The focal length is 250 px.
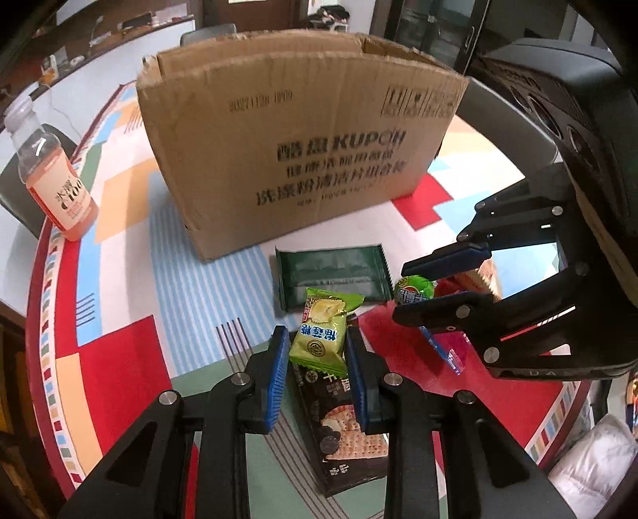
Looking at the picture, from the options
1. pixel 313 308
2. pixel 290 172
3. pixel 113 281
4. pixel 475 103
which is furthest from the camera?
pixel 475 103

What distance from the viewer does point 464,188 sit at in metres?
0.286

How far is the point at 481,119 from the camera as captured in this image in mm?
466

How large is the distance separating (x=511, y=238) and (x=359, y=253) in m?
0.124

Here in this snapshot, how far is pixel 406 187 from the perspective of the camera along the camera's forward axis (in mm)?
237

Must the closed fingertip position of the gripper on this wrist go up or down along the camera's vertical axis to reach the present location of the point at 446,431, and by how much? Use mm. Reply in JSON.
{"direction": "down", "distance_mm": 19}

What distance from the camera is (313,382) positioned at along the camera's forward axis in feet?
0.473

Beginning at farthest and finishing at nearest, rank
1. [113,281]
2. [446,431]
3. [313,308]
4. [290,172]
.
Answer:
[113,281], [290,172], [313,308], [446,431]

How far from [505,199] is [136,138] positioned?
49.9cm

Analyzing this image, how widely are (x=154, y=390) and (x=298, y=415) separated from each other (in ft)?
0.363

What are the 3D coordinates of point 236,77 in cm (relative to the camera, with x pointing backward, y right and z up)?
(-8.1, -3.6, 8.8)

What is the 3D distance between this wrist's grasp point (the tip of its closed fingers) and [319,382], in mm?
38

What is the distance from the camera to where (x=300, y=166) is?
0.151 metres

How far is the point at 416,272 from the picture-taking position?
0.484 feet

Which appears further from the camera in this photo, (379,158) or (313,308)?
(379,158)

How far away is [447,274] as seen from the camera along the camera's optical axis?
0.449ft

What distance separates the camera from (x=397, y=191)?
23.5 cm

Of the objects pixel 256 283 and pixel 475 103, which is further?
pixel 475 103

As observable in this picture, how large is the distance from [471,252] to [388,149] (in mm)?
104

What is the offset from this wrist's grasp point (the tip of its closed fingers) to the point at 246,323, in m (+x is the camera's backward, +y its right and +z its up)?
(-0.044, -0.052, -0.004)

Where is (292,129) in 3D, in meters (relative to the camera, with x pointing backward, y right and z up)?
(-0.122, -0.014, 0.081)

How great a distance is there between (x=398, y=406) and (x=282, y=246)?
0.165 m

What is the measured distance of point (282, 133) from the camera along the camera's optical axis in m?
0.122

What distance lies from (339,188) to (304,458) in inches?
8.05

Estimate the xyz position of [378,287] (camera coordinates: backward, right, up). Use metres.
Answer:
(-0.192, 0.050, -0.012)

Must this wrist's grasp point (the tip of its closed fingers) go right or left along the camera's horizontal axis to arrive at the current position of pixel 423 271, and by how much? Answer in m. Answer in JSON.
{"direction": "right", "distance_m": 0.068}

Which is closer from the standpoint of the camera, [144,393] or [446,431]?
[446,431]
